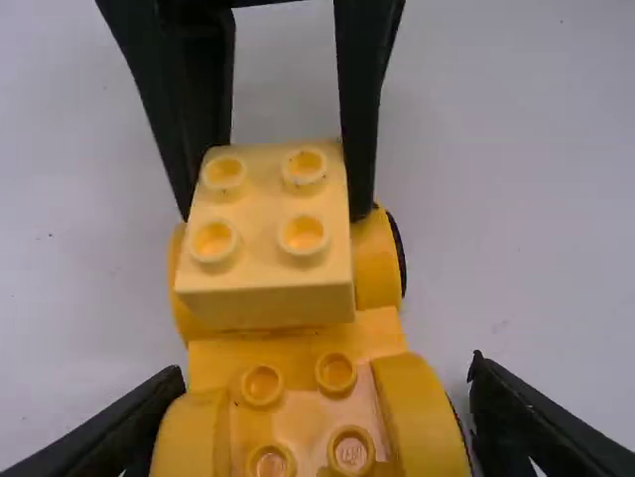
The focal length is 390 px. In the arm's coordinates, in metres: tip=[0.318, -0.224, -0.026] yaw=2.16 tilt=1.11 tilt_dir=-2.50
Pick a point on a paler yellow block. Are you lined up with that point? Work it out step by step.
Paler yellow block: at (268, 238)
Spot straight below the gripper: (328, 383)
Offset right in the image ~ -0.007 m
Offset up in the image ~ 0.015 m
Image right, in the arm's axes = (cos(yaw), sin(yaw)) = (cos(2.16), sin(2.16)) = (-0.556, 0.831)
Image up, in the arm's axes = (-sin(yaw), cos(yaw)) = (-0.831, -0.556)
Move = offset right * image right + offset up * image up = -0.007 * (-0.556, 0.831) + 0.015 * (-0.831, -0.556) = (-0.009, -0.014) m
New position = tip + move = (0.318, -0.224) + (-0.009, -0.014) = (0.309, -0.238) m
Distance to move = sqrt((-0.009)**2 + (-0.014)**2) = 0.017 m
Lined up (within 0.02 m)? 0.017 < 0.02, so yes
